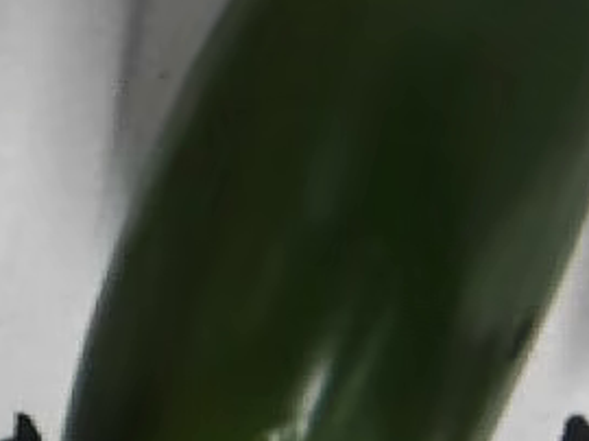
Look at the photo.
Compute the depth of the point at x=175, y=273 in camera coordinates. (in centimetres) No need to be exact. Tell me briefly. Answer: From the viewpoint of this photo, the point at x=175, y=273 is 11 cm away.
Compute the depth of the point at x=90, y=252 in camera coordinates. (in centimetres) No need to be exact. Tell me briefly. Answer: From the viewpoint of this photo, the point at x=90, y=252 is 15 cm away.
Compute the depth of the point at x=221, y=260 in camera coordinates. (in centimetres) No need to be exact. Tell me briefly. Answer: From the viewpoint of this photo, the point at x=221, y=260 is 11 cm away.
Compute the depth of the point at x=27, y=398 in camera coordinates. (in centimetres) No need to be exact. Tell me briefly. Answer: From the viewpoint of this photo, the point at x=27, y=398 is 16 cm away.
Compute the depth of the point at x=452, y=356 in camera coordinates. (in centimetres) No need to be exact. Tell me briefly. Answer: From the viewpoint of this photo, the point at x=452, y=356 is 11 cm away.
